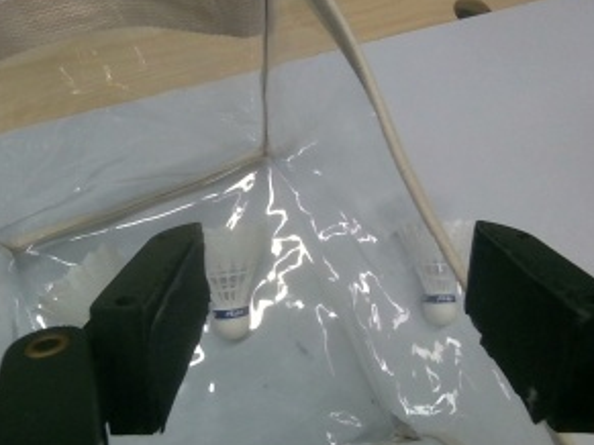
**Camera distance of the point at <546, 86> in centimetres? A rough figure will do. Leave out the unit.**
46

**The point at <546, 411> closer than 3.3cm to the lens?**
no

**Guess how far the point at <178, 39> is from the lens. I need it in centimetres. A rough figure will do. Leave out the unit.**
41

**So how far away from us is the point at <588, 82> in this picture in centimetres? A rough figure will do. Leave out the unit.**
48

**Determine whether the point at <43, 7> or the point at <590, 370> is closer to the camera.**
point at <590, 370>

